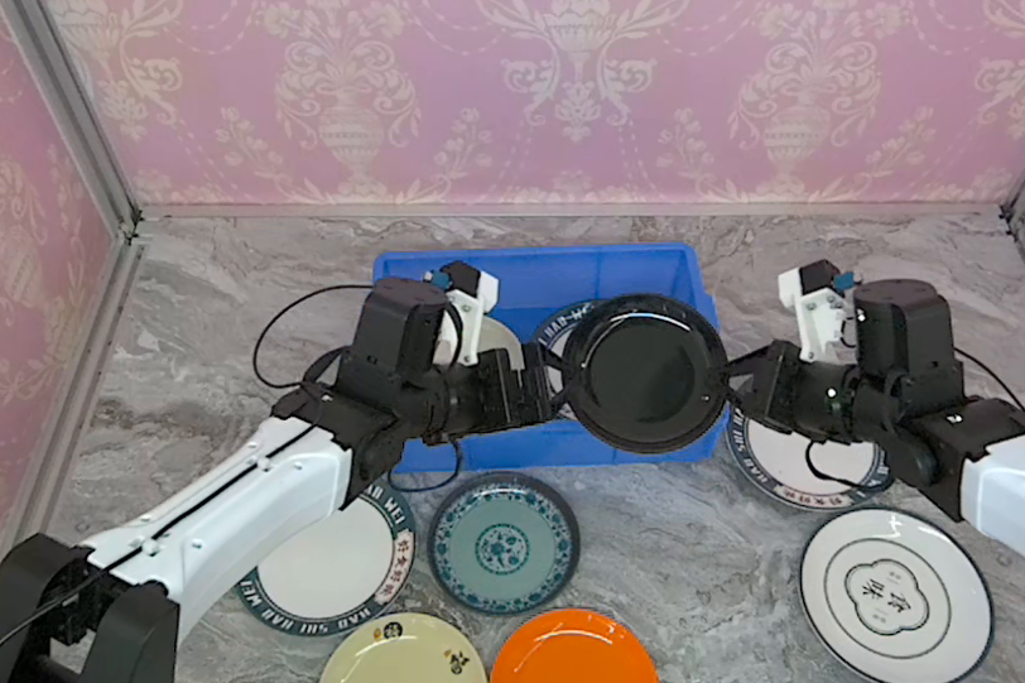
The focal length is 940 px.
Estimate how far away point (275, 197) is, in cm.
126.5
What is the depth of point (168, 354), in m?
1.10
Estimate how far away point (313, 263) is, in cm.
118.8
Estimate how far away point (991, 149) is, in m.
1.19
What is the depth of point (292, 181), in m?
1.24
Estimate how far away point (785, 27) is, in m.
1.06
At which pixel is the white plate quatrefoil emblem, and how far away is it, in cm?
(899, 596), 89.9 cm
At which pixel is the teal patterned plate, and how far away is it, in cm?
(503, 544), 93.8 cm
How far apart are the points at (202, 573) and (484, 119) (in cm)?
76.0
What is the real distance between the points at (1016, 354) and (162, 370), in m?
0.99
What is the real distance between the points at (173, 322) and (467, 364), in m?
0.51
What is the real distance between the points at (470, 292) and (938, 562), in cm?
53.6
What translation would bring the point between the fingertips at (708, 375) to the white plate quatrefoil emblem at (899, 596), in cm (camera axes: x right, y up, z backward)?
19.2, -21.6, -4.6
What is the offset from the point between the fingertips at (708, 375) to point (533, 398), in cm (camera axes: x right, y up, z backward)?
-16.1, -1.1, 9.1
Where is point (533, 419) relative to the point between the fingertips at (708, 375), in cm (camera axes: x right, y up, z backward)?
-16.1, -2.9, 9.1
